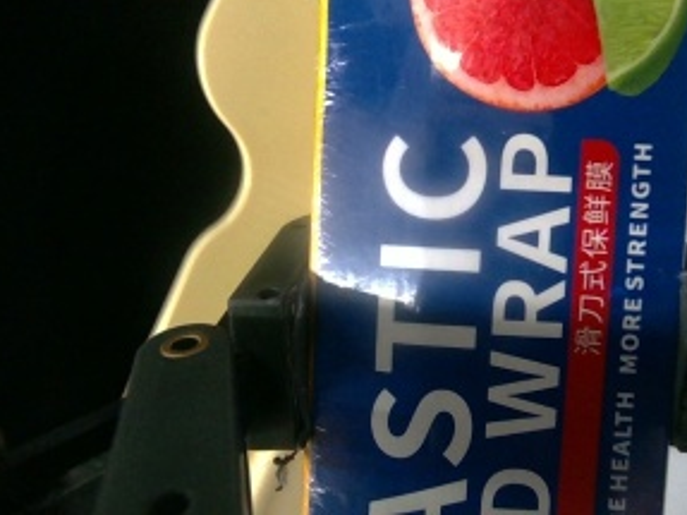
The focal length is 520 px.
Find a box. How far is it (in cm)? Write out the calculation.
Location: (499, 259)
Edges: (313, 220), (684, 234)
Apparent size = sqrt((684 - 313)^2 + (234 - 220)^2) = 371 px
Physical size ≈ 5.4 cm
Depth = focal length * physical size / apparent size = 520 * 5.4 / 371 = 7.6 cm
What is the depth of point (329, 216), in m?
0.077
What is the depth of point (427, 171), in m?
0.075
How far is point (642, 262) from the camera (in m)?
0.075
